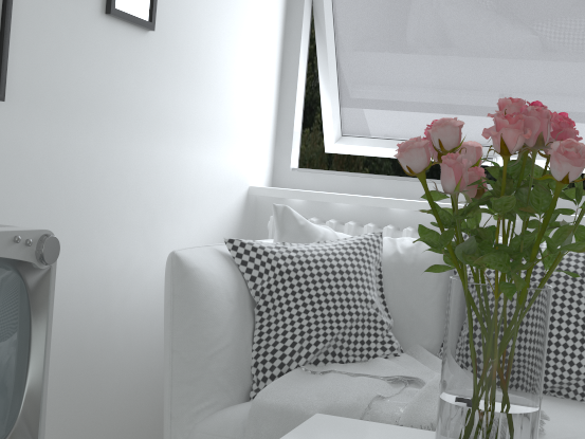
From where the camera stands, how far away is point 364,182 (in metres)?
3.26

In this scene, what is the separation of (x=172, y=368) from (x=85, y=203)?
44 centimetres

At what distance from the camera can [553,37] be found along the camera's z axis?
10.5 feet

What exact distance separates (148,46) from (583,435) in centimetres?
142

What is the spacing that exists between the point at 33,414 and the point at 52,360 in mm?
747

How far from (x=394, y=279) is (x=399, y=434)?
960mm

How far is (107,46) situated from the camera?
7.40 feet

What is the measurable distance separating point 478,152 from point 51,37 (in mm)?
982

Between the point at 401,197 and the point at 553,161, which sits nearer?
the point at 553,161

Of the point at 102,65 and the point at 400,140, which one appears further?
the point at 400,140

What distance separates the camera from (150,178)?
99.1 inches

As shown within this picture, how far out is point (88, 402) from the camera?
2324 mm

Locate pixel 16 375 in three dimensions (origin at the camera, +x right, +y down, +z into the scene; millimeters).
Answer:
(-401, 227, 1395)

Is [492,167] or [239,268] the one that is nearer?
[492,167]

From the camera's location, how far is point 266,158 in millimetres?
3295

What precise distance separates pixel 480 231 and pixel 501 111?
0.19m

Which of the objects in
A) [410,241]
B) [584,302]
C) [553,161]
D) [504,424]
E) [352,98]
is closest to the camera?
[553,161]

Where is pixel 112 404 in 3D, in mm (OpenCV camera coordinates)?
(-459, 475, 2437)

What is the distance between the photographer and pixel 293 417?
2053 millimetres

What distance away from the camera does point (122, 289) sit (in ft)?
7.97

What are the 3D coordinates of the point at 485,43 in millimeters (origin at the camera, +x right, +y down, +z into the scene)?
(682, -623, 3295)

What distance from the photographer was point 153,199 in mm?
2543

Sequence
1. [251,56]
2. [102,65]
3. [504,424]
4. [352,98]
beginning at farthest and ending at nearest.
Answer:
1. [352,98]
2. [251,56]
3. [102,65]
4. [504,424]
